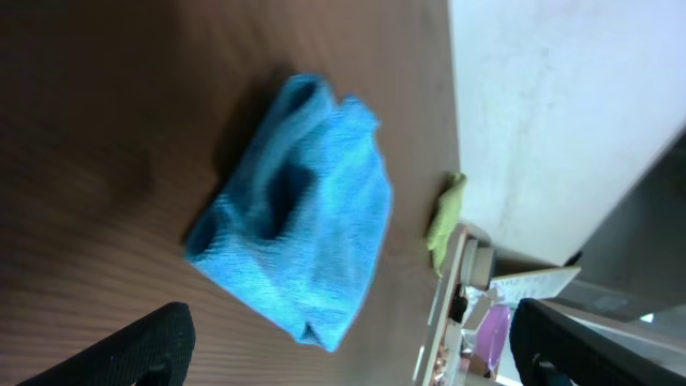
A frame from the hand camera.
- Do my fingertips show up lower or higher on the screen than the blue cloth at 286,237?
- Lower
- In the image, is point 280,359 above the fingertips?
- No
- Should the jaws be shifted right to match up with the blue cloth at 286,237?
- No
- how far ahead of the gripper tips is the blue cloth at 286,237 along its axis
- 0.048 metres
